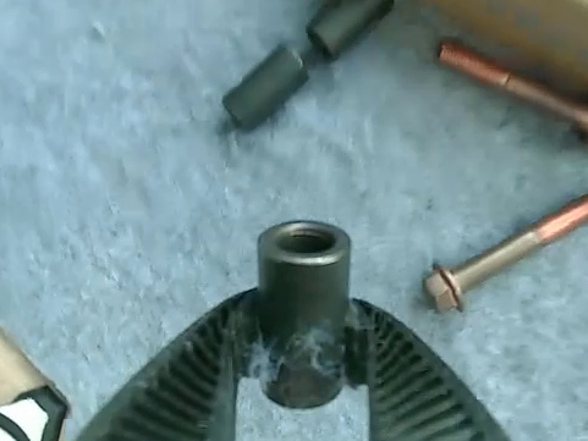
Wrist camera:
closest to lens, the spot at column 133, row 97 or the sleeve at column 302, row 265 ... The sleeve at column 302, row 265
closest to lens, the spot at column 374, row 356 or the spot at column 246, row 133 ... The spot at column 374, row 356
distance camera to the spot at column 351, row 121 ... 0.226m
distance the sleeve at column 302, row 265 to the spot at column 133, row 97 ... 0.162m
